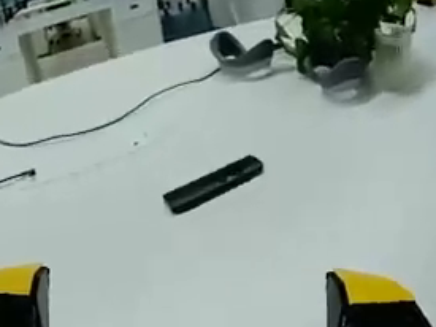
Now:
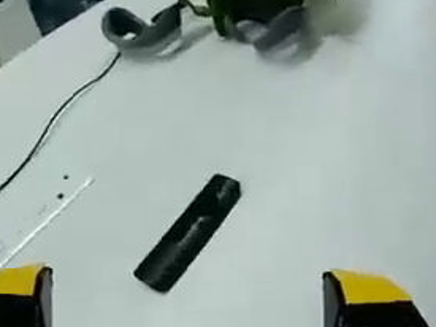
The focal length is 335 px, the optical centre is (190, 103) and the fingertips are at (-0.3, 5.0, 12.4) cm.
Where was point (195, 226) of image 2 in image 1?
[220, 182]
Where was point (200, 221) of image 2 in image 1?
[225, 180]
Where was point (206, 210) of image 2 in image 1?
[232, 175]
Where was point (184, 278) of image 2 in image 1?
[196, 211]
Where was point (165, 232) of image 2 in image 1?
[196, 179]
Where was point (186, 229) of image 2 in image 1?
[212, 181]
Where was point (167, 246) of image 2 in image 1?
[194, 187]
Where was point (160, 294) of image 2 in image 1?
[175, 216]
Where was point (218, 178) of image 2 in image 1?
[249, 158]
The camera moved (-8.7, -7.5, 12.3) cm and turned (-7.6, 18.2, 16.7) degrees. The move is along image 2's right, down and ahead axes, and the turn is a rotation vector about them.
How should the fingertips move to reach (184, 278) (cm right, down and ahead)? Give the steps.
Same point in image 1: (196, 211)
Lens distortion: too large to triangulate
Depth ~ 29.7 cm
Right of the camera ~ -0.6 cm
Down from the camera ~ 17.1 cm
From the fingertips = (right, down, depth) - fingertips = (-0.6, 17.1, 29.7) - (-0.3, 5.0, 12.4) = (-0.3, 12.1, 17.3) cm
Would the fingertips close on that exact spot? no
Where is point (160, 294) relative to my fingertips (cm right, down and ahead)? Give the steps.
Same point in image 1: (175, 216)
Lens distortion: too large to triangulate
Depth ~ 28.8 cm
Right of the camera ~ -2.9 cm
Down from the camera ~ 18.5 cm
From the fingertips = (right, down, depth) - fingertips = (-2.9, 18.5, 28.8) - (-0.3, 5.0, 12.4) = (-2.6, 13.5, 16.4) cm
Would the fingertips close on that exact spot? no
